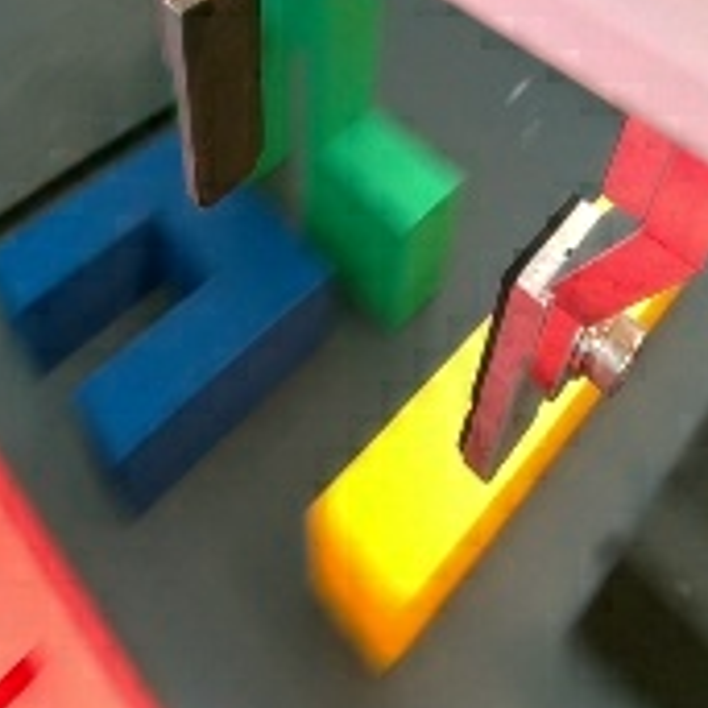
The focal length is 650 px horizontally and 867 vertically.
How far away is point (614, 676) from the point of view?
0.709 ft

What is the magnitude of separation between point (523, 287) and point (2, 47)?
285 millimetres

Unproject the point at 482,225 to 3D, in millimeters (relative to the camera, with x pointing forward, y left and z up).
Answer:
(326, -62, 46)

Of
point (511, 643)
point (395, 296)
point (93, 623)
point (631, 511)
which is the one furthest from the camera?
point (395, 296)

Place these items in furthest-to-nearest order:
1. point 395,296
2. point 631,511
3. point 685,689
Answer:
point 395,296 → point 631,511 → point 685,689

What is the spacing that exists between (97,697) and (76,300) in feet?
0.477

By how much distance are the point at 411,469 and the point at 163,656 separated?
0.310 feet

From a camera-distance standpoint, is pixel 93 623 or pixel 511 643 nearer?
pixel 93 623

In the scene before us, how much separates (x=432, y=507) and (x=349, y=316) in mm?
104

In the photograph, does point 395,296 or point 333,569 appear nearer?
point 333,569

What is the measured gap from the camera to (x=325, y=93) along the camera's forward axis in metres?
0.262

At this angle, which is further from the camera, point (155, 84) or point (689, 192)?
point (155, 84)

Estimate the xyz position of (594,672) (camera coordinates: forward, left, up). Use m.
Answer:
(0.217, -0.080, -0.080)

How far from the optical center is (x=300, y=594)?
222mm

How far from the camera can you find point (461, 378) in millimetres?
228

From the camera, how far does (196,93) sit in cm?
15.9

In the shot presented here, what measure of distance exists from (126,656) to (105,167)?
199 mm

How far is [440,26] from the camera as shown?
41.7 cm

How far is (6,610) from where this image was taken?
0.156 meters

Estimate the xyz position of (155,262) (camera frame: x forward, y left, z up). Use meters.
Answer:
(0.283, 0.088, 0.030)

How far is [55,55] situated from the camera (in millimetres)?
312

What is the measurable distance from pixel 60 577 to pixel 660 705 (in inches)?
7.21

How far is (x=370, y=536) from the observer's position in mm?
194
